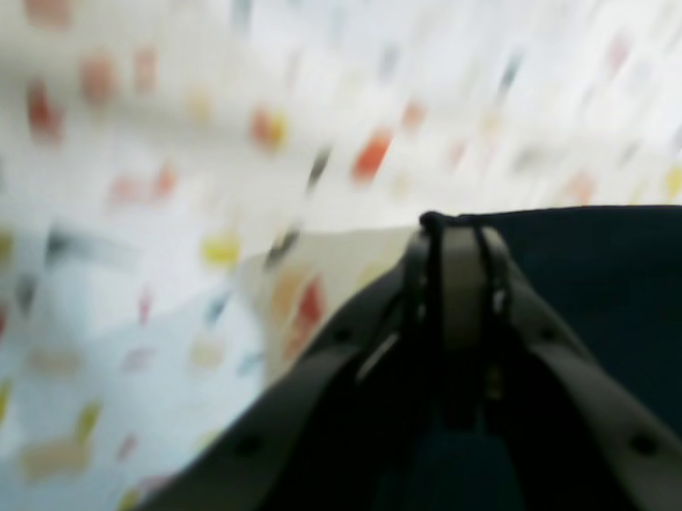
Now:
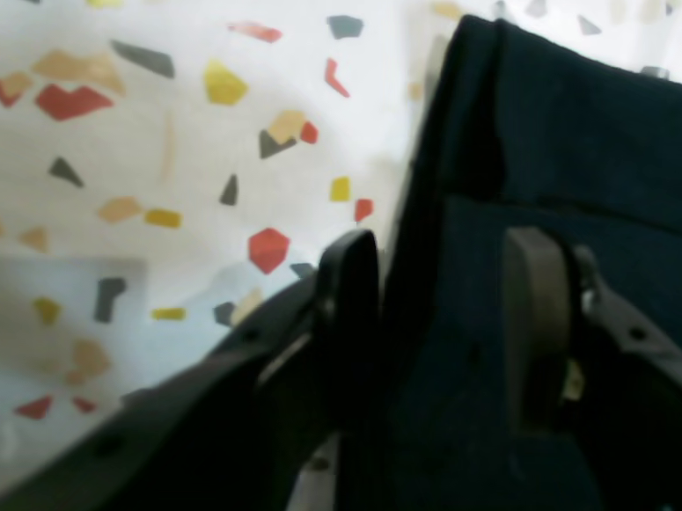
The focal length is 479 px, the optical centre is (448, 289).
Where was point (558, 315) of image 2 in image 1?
moved
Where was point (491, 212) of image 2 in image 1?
out of view
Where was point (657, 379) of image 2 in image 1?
on the gripper
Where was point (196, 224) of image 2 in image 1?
out of view
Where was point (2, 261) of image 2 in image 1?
out of view
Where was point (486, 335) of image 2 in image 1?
out of view
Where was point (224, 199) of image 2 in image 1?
out of view
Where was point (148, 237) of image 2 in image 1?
out of view
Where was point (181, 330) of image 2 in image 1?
out of view
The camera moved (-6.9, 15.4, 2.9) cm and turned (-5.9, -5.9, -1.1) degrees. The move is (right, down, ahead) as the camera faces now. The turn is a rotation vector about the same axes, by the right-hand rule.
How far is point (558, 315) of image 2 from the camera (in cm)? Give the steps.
In image 1: it moved, so can't triangulate
Estimated depth ≈ 8.8 cm
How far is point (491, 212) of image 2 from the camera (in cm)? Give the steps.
In image 1: out of view, so can't triangulate
Estimated depth ≈ 15.3 cm
